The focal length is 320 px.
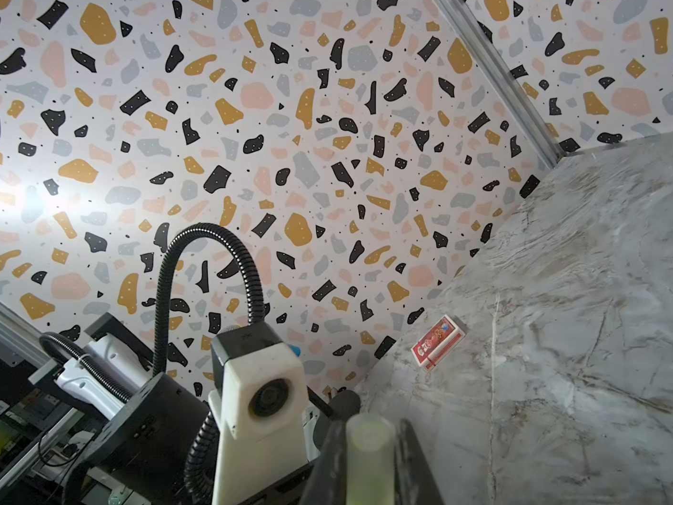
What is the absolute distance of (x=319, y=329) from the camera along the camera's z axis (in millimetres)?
729

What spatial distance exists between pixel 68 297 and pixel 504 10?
984mm

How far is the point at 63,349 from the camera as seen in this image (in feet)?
1.282

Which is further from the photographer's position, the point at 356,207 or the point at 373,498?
the point at 356,207

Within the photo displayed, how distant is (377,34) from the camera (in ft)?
2.203

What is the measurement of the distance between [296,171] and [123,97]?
1.124 feet

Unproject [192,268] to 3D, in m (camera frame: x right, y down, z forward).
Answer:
(-0.291, 0.031, 0.698)

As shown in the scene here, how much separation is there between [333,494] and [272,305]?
2.189 feet

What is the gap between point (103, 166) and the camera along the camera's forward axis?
2.188 feet

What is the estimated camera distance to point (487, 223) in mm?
732

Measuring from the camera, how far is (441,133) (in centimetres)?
70.2

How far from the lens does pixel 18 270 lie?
0.668m

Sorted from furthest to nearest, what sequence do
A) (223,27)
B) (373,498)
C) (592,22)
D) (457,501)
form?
1. (223,27)
2. (592,22)
3. (457,501)
4. (373,498)

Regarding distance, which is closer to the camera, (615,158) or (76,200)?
(615,158)

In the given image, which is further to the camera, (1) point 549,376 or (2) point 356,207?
(2) point 356,207

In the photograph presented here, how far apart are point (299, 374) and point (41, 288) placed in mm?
749

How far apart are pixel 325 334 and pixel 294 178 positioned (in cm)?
32.8

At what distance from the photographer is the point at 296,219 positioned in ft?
2.313

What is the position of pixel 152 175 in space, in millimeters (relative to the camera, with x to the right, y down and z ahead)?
(-357, -143, 676)

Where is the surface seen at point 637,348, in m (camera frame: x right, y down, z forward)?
(0.300, 0.090, 0.288)

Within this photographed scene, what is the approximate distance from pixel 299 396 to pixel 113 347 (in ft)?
1.105

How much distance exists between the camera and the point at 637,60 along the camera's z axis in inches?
17.83

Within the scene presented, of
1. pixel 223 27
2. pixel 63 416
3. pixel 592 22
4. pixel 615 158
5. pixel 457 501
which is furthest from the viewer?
pixel 63 416
